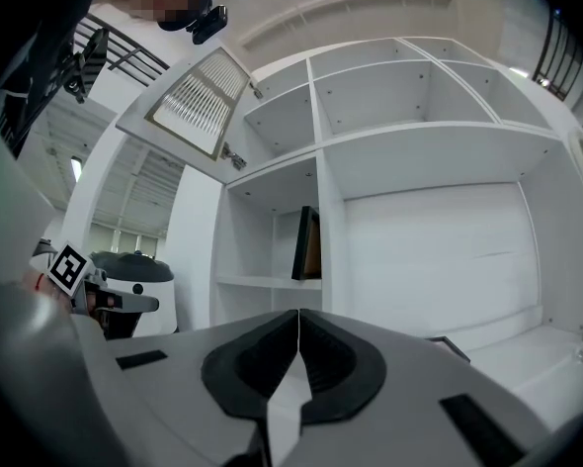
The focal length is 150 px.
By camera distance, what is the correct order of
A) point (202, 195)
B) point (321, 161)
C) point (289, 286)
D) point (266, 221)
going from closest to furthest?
point (289, 286) → point (321, 161) → point (266, 221) → point (202, 195)

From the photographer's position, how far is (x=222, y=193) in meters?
0.392

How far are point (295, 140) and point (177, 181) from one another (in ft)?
8.806

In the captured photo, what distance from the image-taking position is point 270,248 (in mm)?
532

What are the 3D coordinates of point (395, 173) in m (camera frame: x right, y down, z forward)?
(0.259, -0.152, 0.312)

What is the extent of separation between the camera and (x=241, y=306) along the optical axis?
1.245 feet

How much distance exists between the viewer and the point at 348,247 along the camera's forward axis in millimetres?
409

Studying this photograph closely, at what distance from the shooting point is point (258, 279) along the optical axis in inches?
10.65

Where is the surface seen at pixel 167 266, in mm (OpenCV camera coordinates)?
(-726, 188, 727)

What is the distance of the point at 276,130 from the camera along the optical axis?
546 millimetres

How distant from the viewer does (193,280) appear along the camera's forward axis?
0.834 meters

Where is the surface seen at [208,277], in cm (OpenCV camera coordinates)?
(-46.4, 24.1, 75.5)

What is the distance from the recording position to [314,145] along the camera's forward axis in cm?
27.6

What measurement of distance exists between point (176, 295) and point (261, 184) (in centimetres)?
112.7

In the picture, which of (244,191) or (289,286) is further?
(244,191)

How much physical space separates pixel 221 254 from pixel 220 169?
9.16 inches

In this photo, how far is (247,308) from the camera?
15.63 inches

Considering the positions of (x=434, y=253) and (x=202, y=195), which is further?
(x=202, y=195)

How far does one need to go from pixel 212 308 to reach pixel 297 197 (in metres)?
0.371

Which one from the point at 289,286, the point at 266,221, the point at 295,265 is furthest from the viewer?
the point at 266,221

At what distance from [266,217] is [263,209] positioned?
0.033 meters

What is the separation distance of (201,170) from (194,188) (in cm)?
104.3

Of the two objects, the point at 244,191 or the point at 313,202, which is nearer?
the point at 244,191
